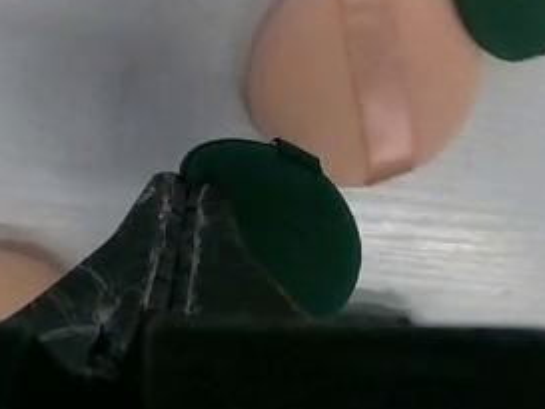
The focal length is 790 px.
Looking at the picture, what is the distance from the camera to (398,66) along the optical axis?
191mm

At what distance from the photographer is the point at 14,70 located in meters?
0.174

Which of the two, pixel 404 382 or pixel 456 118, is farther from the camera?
pixel 456 118

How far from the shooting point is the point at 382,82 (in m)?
0.192

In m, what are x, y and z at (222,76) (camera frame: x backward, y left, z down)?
(-0.189, 0.012, -0.031)

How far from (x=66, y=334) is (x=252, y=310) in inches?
0.81

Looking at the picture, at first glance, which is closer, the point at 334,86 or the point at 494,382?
the point at 494,382

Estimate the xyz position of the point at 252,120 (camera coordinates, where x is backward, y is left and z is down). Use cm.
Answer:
(-19.7, 0.5, -2.1)

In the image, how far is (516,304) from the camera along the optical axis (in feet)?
0.824

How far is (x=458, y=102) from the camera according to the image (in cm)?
20.6

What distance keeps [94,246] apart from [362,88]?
0.256ft

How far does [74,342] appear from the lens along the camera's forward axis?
0.244 ft

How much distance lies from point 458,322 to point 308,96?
96 mm

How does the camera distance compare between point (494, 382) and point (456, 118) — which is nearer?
point (494, 382)

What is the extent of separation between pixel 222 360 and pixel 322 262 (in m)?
0.125

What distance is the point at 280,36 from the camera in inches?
7.12

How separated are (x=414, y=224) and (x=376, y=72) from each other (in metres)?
0.054

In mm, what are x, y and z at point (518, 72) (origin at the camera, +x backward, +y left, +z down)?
(-214, -66, -36)

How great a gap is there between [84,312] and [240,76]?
4.52 inches

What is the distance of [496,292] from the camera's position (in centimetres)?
24.6

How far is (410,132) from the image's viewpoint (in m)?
0.202
